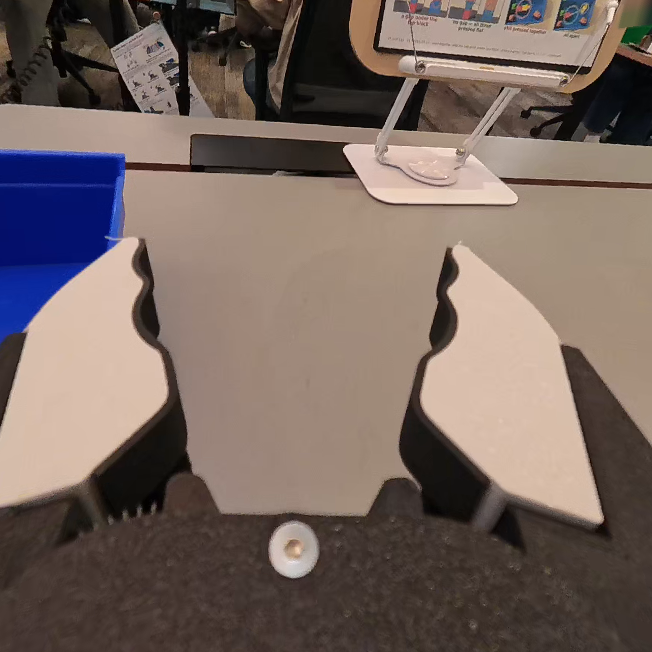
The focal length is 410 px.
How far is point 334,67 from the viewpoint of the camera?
1.142 metres

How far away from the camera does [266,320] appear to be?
0.347 m

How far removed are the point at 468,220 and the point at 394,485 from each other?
1.663 feet

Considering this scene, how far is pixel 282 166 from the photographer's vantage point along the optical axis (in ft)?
1.734

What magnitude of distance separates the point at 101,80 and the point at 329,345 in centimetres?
296.4

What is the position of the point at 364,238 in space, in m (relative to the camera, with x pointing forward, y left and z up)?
(0.451, -0.042, 0.100)

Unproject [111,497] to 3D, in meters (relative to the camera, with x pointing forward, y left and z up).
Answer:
(0.065, 0.033, -0.026)

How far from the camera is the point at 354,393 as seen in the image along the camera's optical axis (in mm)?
317

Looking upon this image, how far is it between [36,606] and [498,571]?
0.052 metres

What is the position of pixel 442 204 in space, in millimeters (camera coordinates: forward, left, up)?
(532, -153, 163)

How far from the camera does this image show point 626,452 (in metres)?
0.073

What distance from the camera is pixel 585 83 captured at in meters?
0.496

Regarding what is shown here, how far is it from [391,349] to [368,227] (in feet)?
0.574

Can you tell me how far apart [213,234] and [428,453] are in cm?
37.6

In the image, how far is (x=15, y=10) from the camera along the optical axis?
4.980ft

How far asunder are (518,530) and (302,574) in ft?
0.101

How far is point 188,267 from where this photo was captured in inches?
14.53

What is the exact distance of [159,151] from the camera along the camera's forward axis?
1.638 feet
